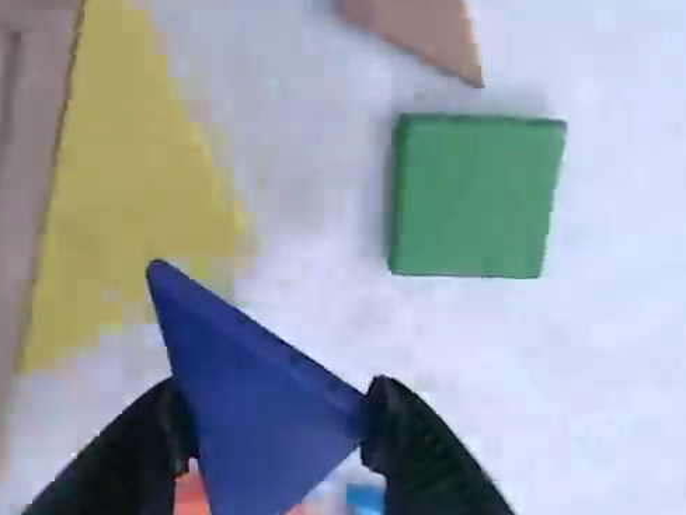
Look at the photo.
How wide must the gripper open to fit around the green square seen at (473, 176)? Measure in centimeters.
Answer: Width-wise, the green square seen at (473, 176) comes in at 3.8 cm.
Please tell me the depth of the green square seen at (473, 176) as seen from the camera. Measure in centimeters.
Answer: The distance from the camera to the green square seen at (473, 176) is 14.6 cm.
